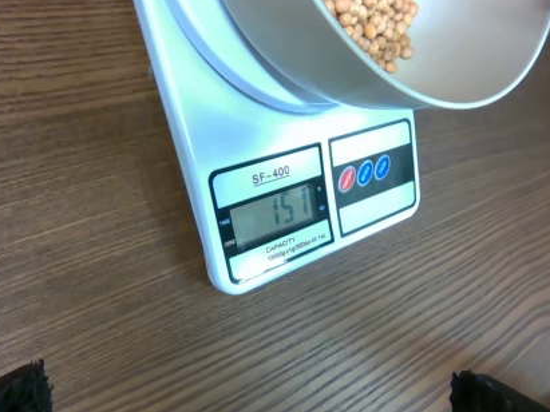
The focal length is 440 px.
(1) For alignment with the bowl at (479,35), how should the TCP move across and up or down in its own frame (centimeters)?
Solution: The gripper should go 10.2 cm right and 6.9 cm up.
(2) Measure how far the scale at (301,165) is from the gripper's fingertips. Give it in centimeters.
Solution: That's about 14.4 cm.
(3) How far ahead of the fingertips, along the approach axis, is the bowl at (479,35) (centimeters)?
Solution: About 15.2 cm, forward only.
